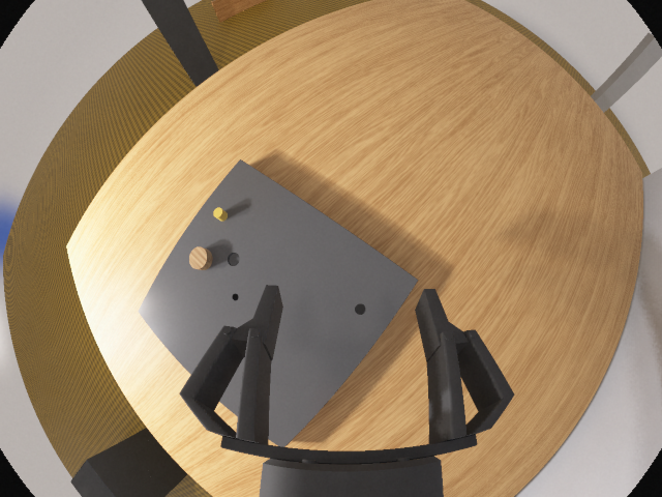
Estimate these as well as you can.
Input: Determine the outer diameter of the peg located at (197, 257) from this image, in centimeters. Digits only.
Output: 2.1
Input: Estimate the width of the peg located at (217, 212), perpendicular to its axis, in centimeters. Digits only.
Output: 1.0
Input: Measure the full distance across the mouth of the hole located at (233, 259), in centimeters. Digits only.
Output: 1.3
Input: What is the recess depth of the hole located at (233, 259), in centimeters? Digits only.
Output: 0.4
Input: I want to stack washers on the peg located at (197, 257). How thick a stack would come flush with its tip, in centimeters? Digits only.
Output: 1.1
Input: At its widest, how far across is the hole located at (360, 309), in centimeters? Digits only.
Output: 1.0
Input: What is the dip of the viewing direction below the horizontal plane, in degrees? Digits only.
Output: 79
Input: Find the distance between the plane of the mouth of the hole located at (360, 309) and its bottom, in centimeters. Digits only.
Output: 0.8
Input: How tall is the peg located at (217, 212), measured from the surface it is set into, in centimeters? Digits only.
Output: 1.2
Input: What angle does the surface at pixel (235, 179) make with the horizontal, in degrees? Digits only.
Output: 0
